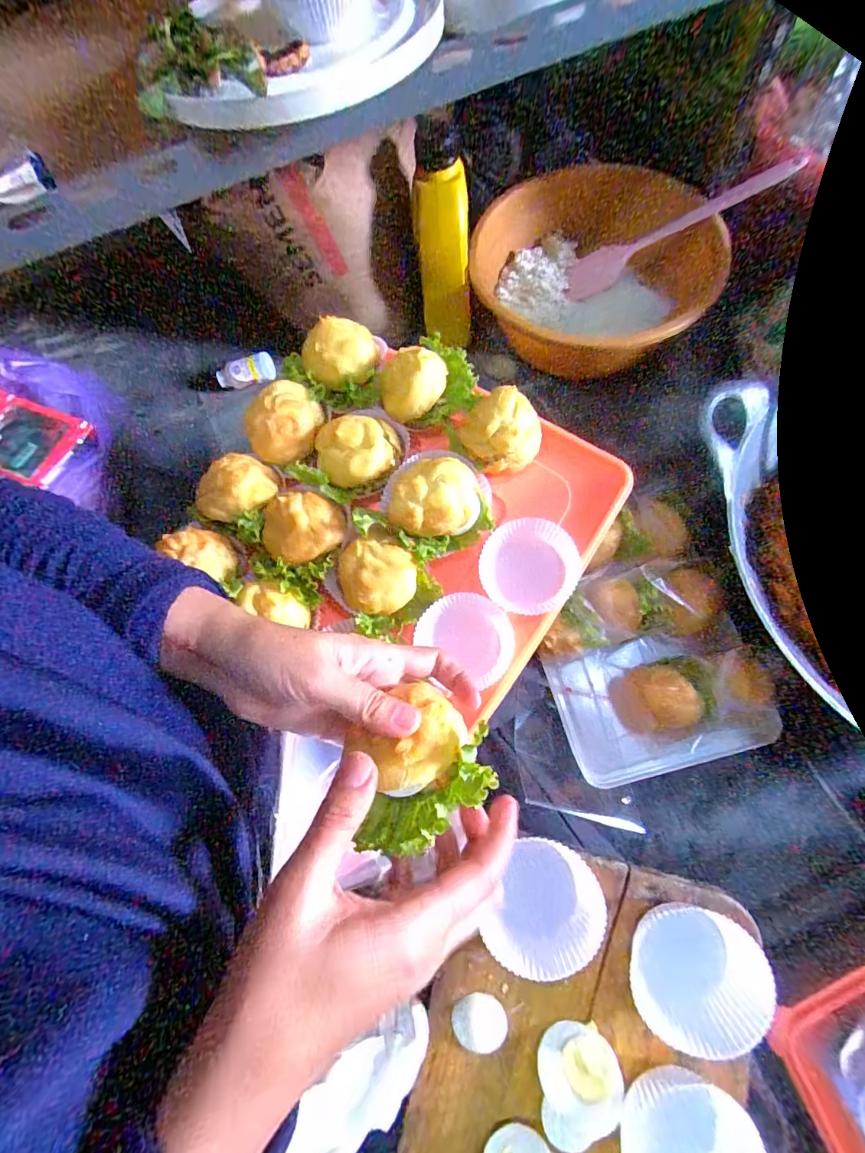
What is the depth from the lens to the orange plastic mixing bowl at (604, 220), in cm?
56.9
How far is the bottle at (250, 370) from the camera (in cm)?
62.3
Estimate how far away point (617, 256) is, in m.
0.541
